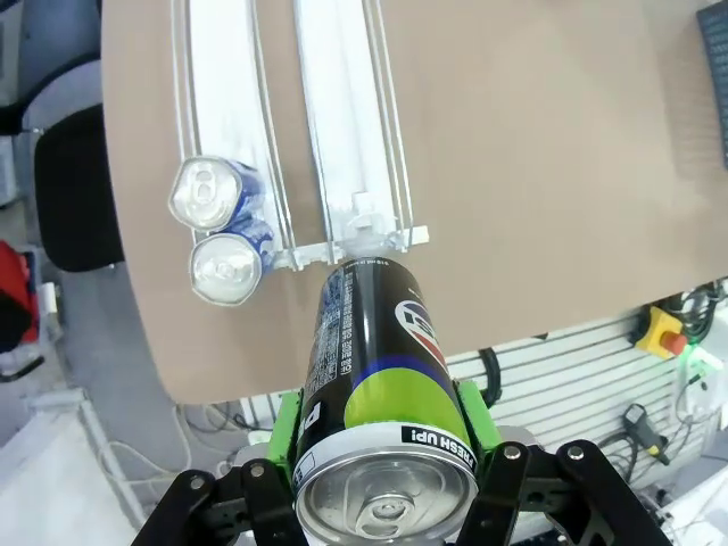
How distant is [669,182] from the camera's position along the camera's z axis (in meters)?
0.457

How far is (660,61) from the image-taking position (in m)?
0.414

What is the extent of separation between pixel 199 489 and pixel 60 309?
5.401 feet

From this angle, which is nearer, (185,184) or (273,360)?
(185,184)

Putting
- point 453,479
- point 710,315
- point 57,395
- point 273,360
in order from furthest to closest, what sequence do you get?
point 57,395 → point 710,315 → point 273,360 → point 453,479

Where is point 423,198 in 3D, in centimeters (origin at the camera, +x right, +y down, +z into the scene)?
(5.4, -10.0, 42.0)

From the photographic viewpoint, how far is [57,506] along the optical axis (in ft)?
3.310

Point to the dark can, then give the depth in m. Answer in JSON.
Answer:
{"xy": [370, 354], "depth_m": 0.133}

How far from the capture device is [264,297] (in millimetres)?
422

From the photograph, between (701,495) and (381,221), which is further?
(701,495)

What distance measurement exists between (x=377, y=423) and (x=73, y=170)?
1043 millimetres

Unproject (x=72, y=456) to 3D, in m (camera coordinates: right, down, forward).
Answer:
(-1.165, 0.631, 1.207)

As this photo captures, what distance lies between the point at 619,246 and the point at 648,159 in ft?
0.427

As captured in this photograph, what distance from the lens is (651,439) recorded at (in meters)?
0.692

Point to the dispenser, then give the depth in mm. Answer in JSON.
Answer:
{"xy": [342, 126], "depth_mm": 386}

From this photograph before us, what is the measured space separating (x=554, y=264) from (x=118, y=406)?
160.6 centimetres

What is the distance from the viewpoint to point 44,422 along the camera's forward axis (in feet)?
4.103

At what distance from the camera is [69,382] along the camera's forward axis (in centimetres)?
133.2

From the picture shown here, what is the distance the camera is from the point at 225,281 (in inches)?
10.82
